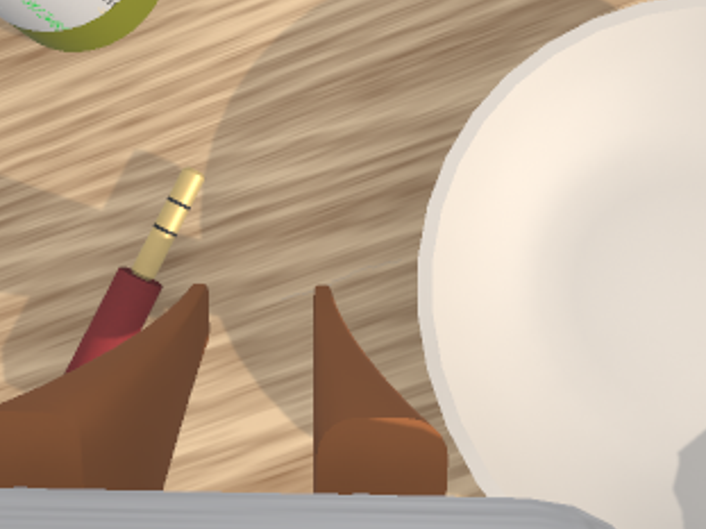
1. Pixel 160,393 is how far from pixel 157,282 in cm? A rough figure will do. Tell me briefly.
roughly 6 centimeters
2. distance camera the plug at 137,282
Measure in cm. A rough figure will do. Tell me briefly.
The plug at 137,282 sits about 15 centimeters away.
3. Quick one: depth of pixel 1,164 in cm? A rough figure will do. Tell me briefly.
16 centimeters from the camera.
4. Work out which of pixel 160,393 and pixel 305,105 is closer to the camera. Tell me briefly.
Pretty sure it's pixel 160,393.
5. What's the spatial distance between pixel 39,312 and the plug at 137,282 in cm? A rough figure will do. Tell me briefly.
3 centimeters
